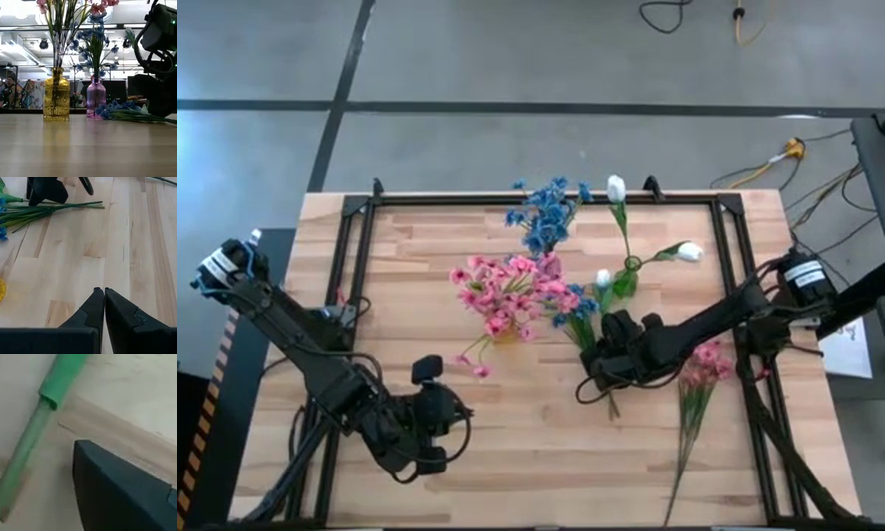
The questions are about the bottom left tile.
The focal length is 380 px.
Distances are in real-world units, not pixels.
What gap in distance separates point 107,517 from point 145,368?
0.198ft

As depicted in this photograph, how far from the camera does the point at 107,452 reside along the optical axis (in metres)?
0.100

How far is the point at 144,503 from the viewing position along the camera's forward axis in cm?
7.5

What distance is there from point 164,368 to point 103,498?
0.199 feet

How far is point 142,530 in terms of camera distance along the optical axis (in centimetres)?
7.3

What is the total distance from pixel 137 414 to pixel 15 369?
41 millimetres

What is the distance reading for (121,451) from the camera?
0.123 m

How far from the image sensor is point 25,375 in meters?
0.121

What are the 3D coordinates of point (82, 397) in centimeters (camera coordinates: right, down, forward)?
(-0.2, -1.4, 12.4)

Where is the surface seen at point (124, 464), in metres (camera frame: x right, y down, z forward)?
(0.008, 0.005, 0.093)

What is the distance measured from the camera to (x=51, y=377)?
111mm

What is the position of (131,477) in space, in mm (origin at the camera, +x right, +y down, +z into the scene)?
(8, 7, 86)

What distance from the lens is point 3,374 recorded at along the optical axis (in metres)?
0.120

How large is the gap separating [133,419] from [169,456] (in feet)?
0.051

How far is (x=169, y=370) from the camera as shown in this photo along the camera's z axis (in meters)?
0.132

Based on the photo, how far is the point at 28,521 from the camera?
0.113 m

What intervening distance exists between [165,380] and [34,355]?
0.043 metres

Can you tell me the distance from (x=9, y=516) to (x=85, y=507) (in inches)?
0.99
